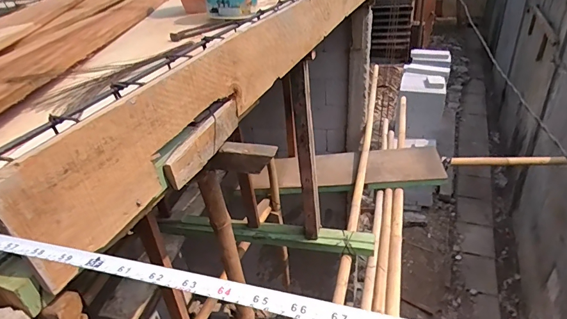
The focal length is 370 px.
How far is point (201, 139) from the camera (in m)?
0.733
